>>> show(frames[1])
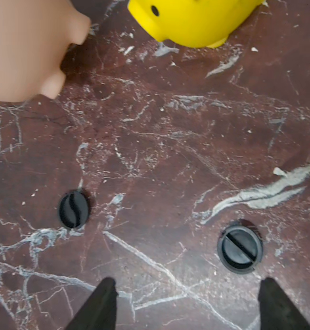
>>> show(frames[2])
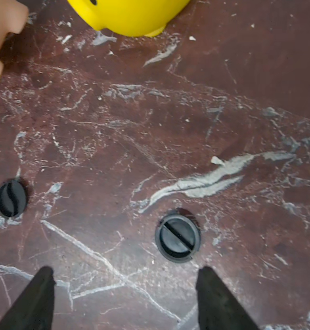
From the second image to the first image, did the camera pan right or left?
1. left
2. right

1. left

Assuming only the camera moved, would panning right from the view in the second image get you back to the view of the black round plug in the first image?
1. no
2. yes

1. no

